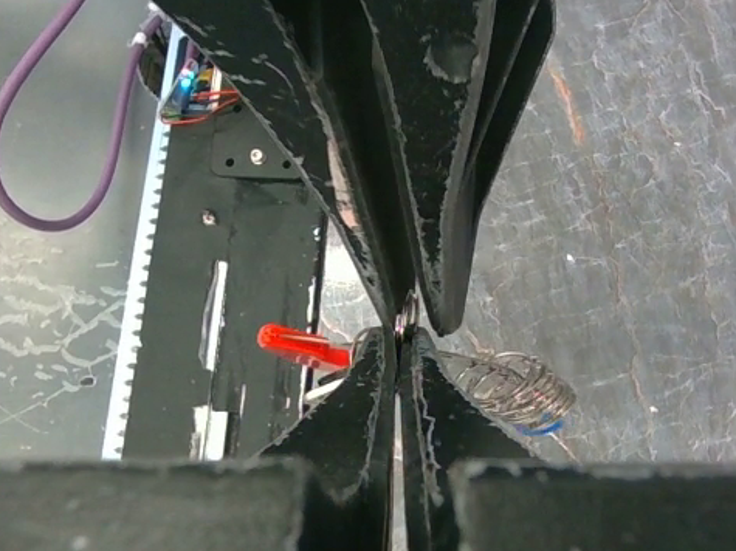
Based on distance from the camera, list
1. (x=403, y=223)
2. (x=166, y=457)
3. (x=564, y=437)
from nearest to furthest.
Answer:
(x=403, y=223)
(x=564, y=437)
(x=166, y=457)

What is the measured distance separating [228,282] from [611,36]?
311 mm

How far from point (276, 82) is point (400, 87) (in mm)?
21

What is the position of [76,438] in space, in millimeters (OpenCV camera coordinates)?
(-187, 105, 443)

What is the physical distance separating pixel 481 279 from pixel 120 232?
24.8cm

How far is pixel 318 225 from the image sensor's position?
1.479 feet

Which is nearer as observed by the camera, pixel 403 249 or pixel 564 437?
pixel 403 249

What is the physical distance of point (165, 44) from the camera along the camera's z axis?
50.0 centimetres

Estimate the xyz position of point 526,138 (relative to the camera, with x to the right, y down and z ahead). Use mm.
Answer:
(107, -93, 445)

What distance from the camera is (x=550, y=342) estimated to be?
41.6 centimetres

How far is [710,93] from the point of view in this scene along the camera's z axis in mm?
433

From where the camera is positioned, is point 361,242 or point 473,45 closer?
point 473,45

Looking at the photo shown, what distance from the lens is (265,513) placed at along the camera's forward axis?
0.108ft

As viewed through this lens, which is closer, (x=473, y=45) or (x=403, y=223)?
(x=473, y=45)

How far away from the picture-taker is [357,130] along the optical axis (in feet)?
0.39

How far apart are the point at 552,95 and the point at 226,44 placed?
38.4 cm

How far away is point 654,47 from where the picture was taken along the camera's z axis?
0.45 m

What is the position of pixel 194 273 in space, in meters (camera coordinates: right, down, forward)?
(-0.114, -0.002, 0.453)

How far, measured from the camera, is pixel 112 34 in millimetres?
504

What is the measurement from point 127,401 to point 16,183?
7.11 inches

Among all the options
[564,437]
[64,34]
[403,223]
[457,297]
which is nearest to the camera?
[403,223]

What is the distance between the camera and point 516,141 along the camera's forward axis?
0.45 metres

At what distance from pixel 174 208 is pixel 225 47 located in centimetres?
37.4
